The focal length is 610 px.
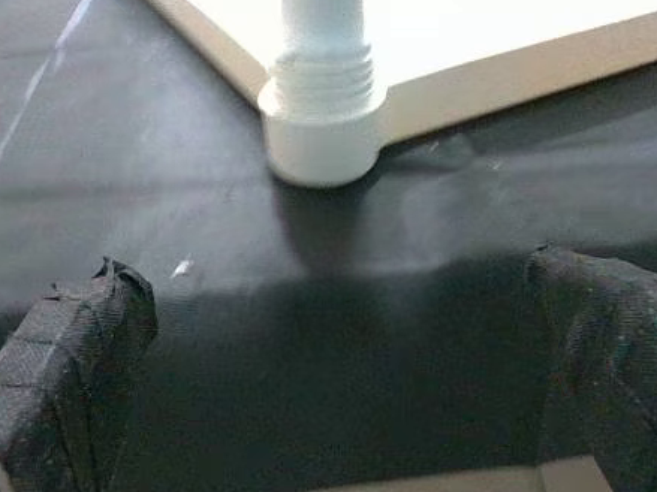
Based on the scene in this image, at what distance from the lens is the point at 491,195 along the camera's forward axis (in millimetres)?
271

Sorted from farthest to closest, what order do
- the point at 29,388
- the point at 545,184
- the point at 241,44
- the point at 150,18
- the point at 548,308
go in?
the point at 150,18 > the point at 241,44 > the point at 545,184 > the point at 548,308 > the point at 29,388

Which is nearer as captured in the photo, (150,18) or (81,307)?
(81,307)

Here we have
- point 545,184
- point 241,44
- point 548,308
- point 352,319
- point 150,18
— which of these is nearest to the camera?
point 548,308

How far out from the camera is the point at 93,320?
79 millimetres

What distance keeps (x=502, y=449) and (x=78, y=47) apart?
383 mm

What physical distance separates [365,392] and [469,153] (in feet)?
0.420

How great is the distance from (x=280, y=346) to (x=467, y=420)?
3.44 inches

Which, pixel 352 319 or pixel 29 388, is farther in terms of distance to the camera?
pixel 352 319

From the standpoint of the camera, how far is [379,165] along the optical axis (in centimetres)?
29.2

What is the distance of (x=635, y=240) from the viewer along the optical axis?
24.5 centimetres

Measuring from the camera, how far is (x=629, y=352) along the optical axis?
0.262ft

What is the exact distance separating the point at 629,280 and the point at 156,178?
9.55 inches

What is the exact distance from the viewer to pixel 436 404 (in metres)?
0.252

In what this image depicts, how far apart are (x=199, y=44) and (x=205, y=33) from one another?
20mm

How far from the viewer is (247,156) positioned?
304 millimetres

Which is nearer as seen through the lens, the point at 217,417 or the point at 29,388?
the point at 29,388

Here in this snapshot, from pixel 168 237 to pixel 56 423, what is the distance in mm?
192

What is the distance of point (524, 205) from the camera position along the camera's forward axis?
0.264m

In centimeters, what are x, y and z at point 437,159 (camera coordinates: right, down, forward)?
(5.2, -4.2, 29.4)

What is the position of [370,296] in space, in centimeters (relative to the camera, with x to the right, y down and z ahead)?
(1.6, 1.9, 23.2)

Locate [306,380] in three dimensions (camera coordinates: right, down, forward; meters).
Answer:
(-0.009, 0.053, 0.240)

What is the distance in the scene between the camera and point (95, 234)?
10.07 inches
